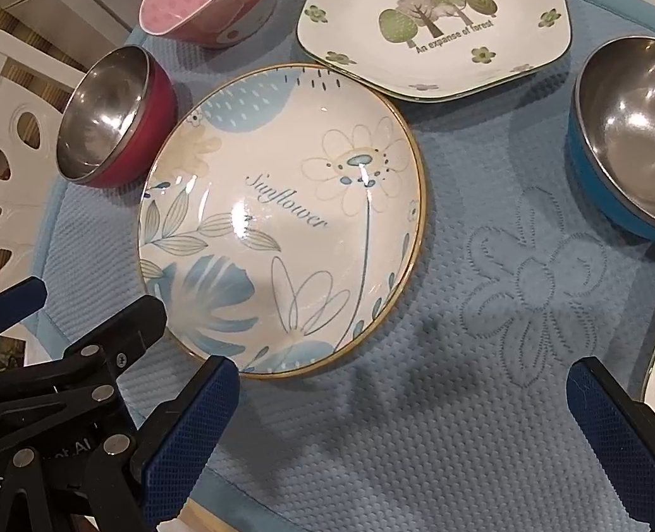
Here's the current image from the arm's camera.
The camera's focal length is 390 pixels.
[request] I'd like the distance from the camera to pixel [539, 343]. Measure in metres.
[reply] 0.216 metres
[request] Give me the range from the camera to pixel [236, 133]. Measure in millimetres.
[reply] 300 millimetres
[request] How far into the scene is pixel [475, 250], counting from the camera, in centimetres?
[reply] 23.7 centimetres
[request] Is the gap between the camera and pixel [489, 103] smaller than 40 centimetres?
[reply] Yep
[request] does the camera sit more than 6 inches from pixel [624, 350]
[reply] Yep
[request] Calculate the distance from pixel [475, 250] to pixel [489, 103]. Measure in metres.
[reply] 0.109 metres
